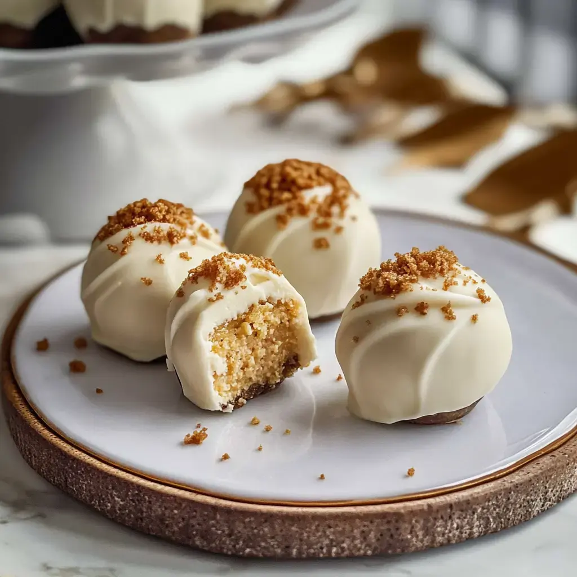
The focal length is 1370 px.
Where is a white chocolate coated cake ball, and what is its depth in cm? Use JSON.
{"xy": [422, 340], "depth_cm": 29.6}
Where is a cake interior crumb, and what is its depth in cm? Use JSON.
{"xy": [257, 347], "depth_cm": 31.5}
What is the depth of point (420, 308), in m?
0.30
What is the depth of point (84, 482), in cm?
29.1
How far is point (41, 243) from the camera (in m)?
0.42
